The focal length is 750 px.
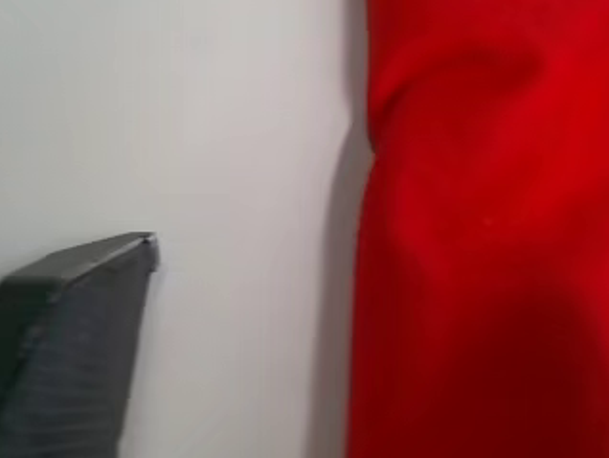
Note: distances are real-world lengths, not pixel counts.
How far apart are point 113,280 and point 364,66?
0.075m

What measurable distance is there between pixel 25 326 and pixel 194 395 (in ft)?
0.111

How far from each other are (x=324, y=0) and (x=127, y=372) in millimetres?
92

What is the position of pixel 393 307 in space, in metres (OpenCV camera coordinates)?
(0.013, 0.011, 0.106)

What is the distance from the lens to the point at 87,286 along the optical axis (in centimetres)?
7.6

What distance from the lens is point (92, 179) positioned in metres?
0.105

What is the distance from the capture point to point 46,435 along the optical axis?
68 mm

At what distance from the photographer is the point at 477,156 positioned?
12.5cm

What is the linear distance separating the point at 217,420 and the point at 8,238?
3.5cm

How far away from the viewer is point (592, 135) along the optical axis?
0.145 m

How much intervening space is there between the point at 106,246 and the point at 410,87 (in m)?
0.063

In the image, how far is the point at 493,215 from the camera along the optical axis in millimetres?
120

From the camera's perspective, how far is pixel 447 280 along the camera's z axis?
0.108 metres

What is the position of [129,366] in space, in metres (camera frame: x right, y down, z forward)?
(-0.020, 0.016, 0.089)

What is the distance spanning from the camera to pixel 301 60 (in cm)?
14.0

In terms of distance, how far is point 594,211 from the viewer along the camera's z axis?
131mm

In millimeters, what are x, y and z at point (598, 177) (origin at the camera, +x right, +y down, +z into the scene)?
(55, -10, 138)
